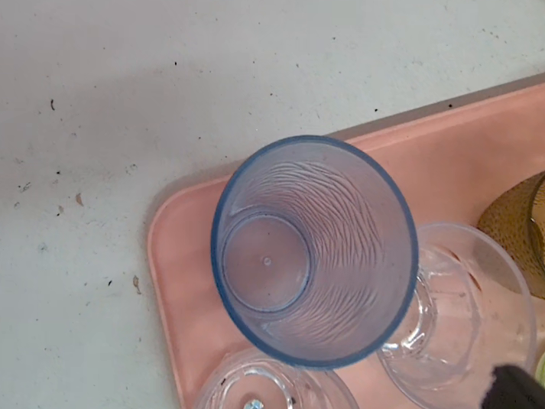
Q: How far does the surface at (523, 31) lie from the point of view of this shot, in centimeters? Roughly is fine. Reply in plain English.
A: From where the picture was taken, the surface at (523, 31) is about 40 cm away.
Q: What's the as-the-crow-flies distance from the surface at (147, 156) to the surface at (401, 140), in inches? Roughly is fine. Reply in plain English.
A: Taking depth into account, the surface at (147, 156) and the surface at (401, 140) are 7 in apart.
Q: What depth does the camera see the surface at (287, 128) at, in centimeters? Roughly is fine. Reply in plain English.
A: The surface at (287, 128) has a depth from the camera of 36 cm.
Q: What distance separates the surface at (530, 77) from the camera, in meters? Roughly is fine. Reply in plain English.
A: The surface at (530, 77) has a depth from the camera of 0.40 m.
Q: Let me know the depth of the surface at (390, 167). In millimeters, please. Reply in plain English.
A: The distance between the lens and the surface at (390, 167) is 367 mm.
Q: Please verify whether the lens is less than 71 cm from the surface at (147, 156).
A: Yes
